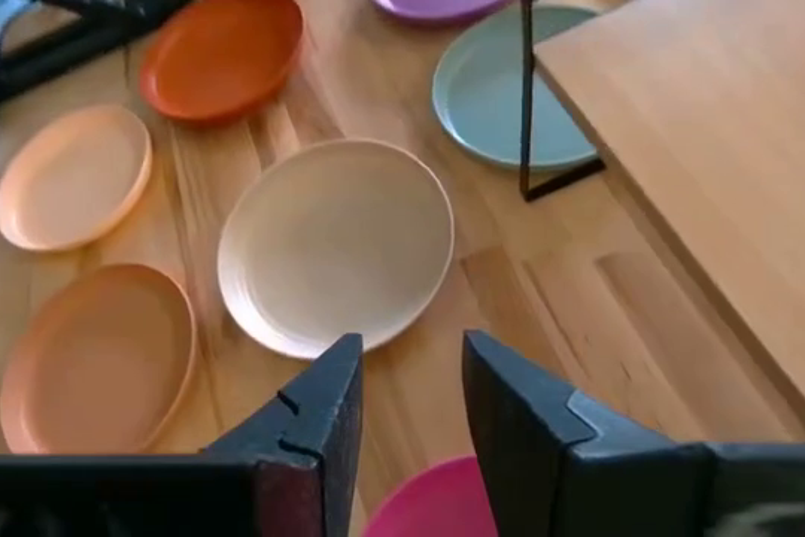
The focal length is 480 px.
tool tip to the pale blue-green plate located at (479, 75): 42.2 centimetres.
